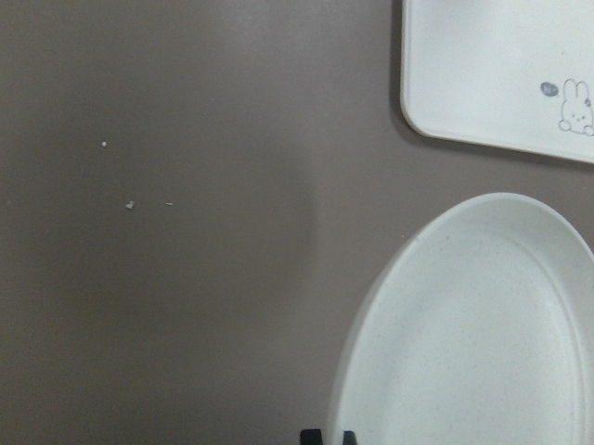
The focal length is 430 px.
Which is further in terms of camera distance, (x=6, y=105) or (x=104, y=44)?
(x=104, y=44)

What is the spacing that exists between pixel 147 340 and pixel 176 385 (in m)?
0.042

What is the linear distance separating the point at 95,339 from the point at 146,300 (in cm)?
4.4

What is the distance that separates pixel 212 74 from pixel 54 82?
0.387 feet

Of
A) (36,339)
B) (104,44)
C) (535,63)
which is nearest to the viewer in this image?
(36,339)

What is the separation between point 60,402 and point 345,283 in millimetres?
242

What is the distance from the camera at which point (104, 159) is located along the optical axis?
0.325 metres

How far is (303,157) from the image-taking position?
388mm

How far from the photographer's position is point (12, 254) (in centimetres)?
30.0

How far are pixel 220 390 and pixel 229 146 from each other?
20.0cm

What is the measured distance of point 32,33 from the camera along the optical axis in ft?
1.031

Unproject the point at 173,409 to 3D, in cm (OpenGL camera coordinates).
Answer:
(-9.6, -14.2, -33.2)

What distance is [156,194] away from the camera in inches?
13.26

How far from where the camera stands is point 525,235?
0.218 meters

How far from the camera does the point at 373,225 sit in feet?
1.353

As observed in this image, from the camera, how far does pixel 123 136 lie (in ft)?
1.087

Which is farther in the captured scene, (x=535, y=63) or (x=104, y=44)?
(x=535, y=63)

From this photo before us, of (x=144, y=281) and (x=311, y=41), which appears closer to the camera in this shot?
(x=144, y=281)

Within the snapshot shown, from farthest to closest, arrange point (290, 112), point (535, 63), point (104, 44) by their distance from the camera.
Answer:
point (535, 63), point (290, 112), point (104, 44)

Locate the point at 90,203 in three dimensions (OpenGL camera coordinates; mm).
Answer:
(-153, 16, -319)

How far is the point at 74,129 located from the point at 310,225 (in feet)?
0.663

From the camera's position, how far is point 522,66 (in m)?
0.495

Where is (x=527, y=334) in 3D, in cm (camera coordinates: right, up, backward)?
(12.0, -5.7, -22.5)
